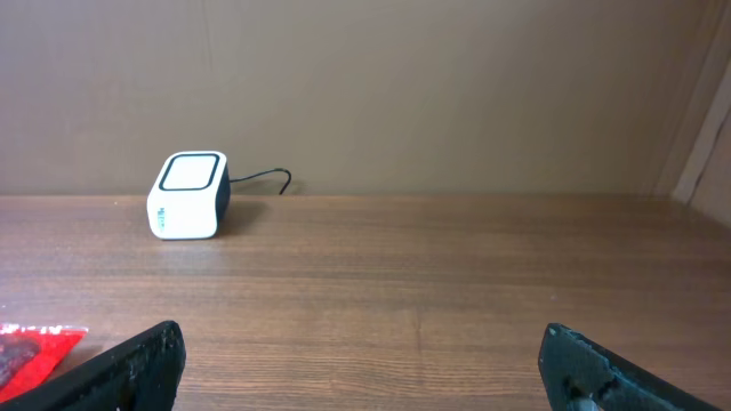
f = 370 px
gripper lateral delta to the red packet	26.8 centimetres to the left
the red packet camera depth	30.0 centimetres
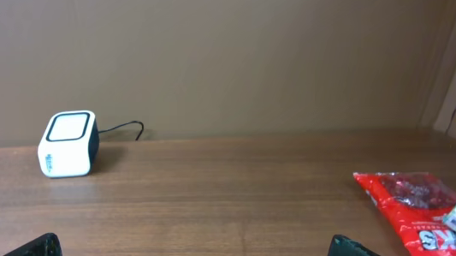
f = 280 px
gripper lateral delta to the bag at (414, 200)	28.1 centimetres to the right
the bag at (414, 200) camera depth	35.2 centimetres
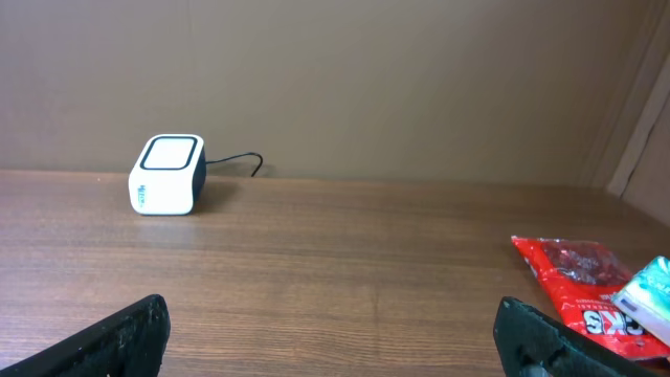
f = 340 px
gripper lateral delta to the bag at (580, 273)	26.8 centimetres to the right
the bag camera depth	36.4 centimetres
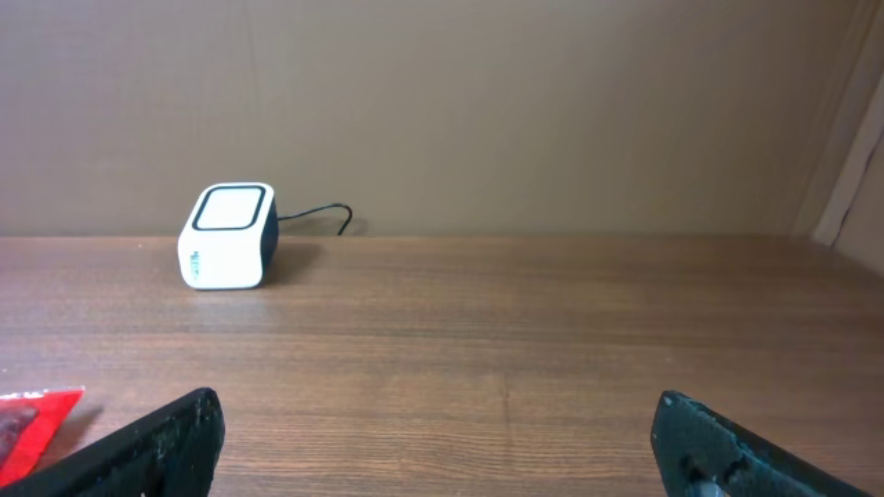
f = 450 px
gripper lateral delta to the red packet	27.9 centimetres to the left
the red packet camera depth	30.7 centimetres
